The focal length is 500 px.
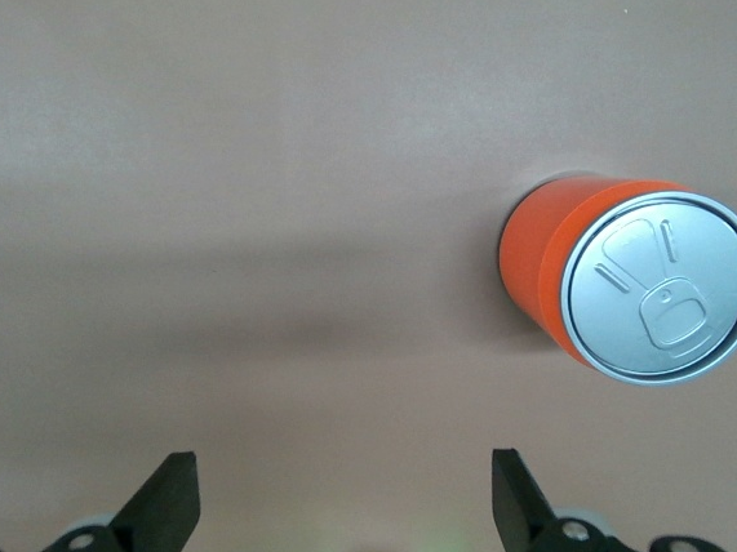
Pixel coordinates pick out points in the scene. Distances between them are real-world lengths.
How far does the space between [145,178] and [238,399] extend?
0.993 ft

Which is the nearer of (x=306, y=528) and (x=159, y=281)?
(x=159, y=281)

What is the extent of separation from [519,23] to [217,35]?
0.340 meters

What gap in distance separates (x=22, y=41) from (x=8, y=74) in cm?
4.1

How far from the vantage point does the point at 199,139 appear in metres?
0.593

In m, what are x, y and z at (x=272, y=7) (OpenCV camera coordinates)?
(-0.107, -0.302, 0.558)

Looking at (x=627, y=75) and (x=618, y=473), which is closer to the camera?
(x=627, y=75)

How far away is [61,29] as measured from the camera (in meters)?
0.573

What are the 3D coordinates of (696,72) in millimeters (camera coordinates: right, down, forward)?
(370, -230, 551)

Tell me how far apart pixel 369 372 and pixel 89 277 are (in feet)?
1.232

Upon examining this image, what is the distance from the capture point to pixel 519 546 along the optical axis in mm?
126

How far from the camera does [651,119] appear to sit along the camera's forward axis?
0.563 meters

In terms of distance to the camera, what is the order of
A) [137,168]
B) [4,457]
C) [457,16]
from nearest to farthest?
[457,16]
[137,168]
[4,457]

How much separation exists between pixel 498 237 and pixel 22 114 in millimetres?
587

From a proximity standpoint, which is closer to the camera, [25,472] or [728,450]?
[728,450]

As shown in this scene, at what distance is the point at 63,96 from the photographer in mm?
589

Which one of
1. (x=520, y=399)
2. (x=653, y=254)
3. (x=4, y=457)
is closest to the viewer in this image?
(x=653, y=254)

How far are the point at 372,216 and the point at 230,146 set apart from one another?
0.187 metres

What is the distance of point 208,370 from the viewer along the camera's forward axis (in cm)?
65.6

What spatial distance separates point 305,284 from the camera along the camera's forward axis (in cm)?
62.5

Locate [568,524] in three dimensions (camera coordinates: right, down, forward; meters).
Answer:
(0.042, 0.052, 0.103)

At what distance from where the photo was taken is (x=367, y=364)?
2.115 ft

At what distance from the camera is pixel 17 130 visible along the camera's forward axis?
601 mm
